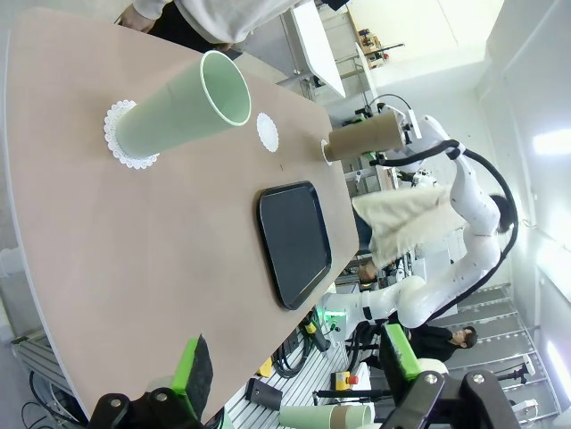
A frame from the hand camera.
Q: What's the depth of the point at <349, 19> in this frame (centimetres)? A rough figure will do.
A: The point at <349, 19> sits about 408 centimetres away.
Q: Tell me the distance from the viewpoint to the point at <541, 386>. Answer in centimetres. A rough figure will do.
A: Looks like 249 centimetres.
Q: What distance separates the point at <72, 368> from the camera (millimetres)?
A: I'd say 250 millimetres.
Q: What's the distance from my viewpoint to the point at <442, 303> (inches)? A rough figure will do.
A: Around 38 inches.
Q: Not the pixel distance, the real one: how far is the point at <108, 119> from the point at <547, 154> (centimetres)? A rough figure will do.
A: About 383 centimetres.
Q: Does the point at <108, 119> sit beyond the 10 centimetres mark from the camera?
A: Yes.
